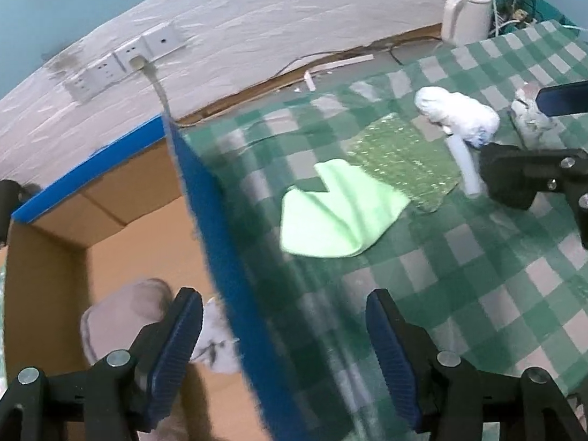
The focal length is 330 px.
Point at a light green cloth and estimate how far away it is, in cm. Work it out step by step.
Pixel: (338, 222)
Endpoints: (288, 190), (376, 241)
Size in pixels = √((376 - 288)² + (241 - 190)²) = 102 px
Physical size ≈ 8.6 cm
Depth = focal length · physical size / size in pixels = 330 · 8.6 / 102 = 27.8 cm
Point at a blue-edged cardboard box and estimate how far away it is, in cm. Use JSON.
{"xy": [118, 220], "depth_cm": 35.3}
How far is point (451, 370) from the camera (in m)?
0.068
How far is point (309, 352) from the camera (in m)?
0.247
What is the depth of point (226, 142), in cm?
36.1
